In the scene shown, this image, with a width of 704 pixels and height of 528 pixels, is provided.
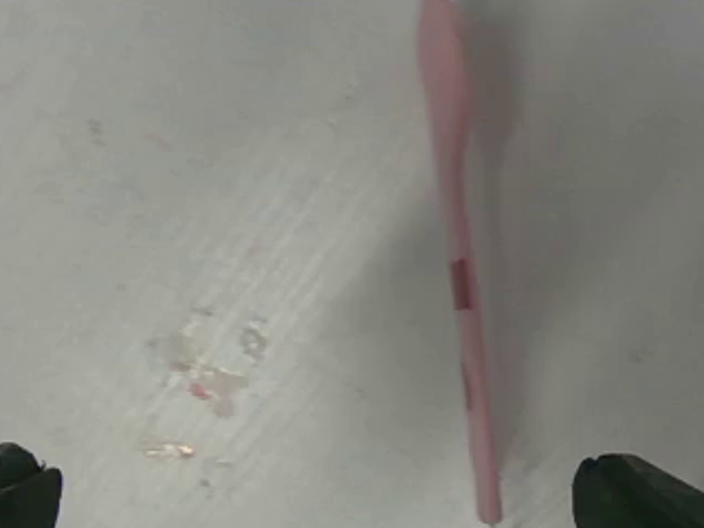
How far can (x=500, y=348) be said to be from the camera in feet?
0.803

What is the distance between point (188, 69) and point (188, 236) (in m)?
0.043

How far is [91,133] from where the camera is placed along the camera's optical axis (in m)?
0.259

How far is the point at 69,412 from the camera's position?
0.266 metres

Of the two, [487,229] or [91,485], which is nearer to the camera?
[487,229]

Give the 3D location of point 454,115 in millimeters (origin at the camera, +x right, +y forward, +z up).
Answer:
(25, 242, 36)

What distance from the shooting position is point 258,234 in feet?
0.830

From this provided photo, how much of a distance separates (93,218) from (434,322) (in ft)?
0.317

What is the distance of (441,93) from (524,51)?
0.022m

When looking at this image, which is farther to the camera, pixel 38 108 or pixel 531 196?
pixel 38 108

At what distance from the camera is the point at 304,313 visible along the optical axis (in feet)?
0.829

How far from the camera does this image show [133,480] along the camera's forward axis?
10.41 inches

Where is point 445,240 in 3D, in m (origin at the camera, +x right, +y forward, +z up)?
(0.024, 0.245, 0.005)

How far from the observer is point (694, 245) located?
23.5cm

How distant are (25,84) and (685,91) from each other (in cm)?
17.0

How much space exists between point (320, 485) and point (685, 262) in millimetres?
110

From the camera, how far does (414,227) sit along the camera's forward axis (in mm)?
246

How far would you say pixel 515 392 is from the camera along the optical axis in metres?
0.245

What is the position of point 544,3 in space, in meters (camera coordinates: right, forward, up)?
(0.046, 0.237, 0.062)

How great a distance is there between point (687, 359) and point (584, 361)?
0.025m
